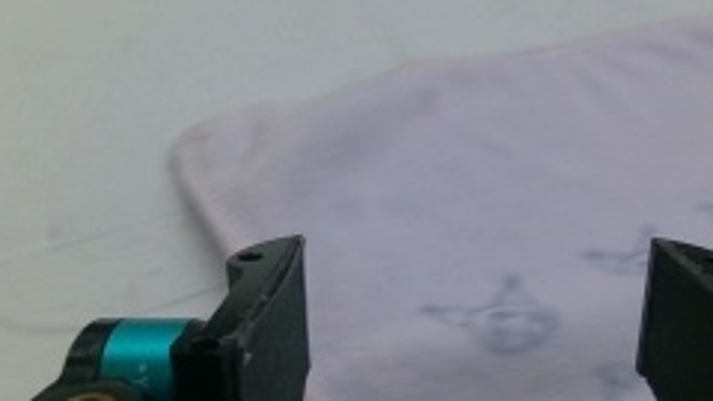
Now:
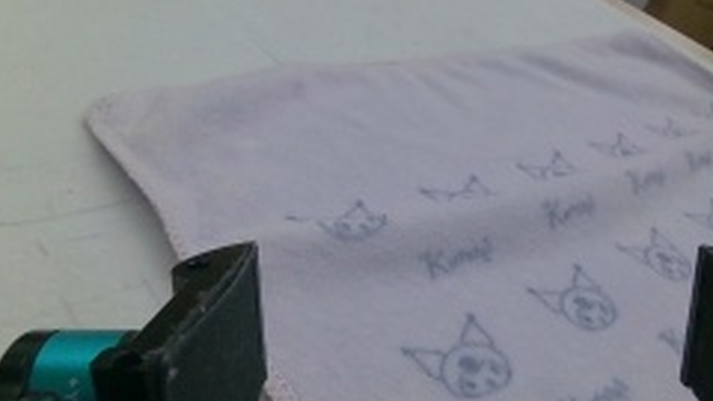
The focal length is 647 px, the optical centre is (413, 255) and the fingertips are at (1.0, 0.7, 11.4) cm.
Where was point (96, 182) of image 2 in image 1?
[187, 256]
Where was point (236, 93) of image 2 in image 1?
[353, 111]
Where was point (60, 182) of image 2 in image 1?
[144, 258]
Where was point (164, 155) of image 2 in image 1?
[270, 214]
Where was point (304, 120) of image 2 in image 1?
[437, 149]
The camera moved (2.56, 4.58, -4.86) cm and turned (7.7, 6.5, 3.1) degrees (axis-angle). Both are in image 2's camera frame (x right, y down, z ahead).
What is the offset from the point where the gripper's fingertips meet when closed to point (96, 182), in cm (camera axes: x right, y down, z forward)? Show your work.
Match in image 1: (187, 256)
Lens distortion: small
Without the rotation = (187, 256) rotated by (-7.7, -6.5, -3.1) degrees = (101, 361)
Parallax in y = 361 - 182 = 179 px
Pixels from centre = 361 - 255 = 106 px
Depth = (focal length * move down - pixels from centre * move ahead) / parallax = (647 * 4.58 - 106 * (-4.86)) / 179 = (2963.26 - (-515.16)) / 179 = 3478.42 / 179 = 19.4 cm
Right of the camera = (x - centre x) * depth / focal length = (96 - 413) * 19.4 / 647 = -9.5 cm
Down from the camera = (y - centre y) * depth / focal length = (182 - 255) * 19.4 / 647 = -2.2 cm
From the fingertips = (right, down, depth) - fingertips = (-9.5, -2.2, 19.4) - (1.0, 0.7, 11.4) = (-10.5, -2.9, 8.0) cm
If I closed now, would that point be between the fingertips? no
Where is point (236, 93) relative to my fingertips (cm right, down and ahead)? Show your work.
Match in image 1: (353, 111)
Lens distortion: small
Without the rotation = (353, 111) rotated by (-7.7, -6.5, -3.1) degrees = (274, 204)
Parallax in y = 204 - 93 = 111 px
Pixels from centre = 204 - 255 = -51 px
Depth = (focal length * move down - pixels from centre * move ahead) / parallax = (647 * 4.58 - (-51) * (-4.86)) / 111 = (2963.26 - 247.86) / 111 = 2715.4 / 111 = 24.5 cm
Right of the camera = (x - centre x) * depth / focal length = (236 - 413) * 24.5 / 647 = -6.7 cm
Down from the camera = (y - centre y) * depth / focal length = (93 - 255) * 24.5 / 647 = -6.1 cm
From the fingertips = (right, down, depth) - fingertips = (-6.7, -6.1, 24.5) - (1.0, 0.7, 11.4) = (-7.7, -6.8, 13.1) cm
If I closed now, would that point be between the fingertips? no
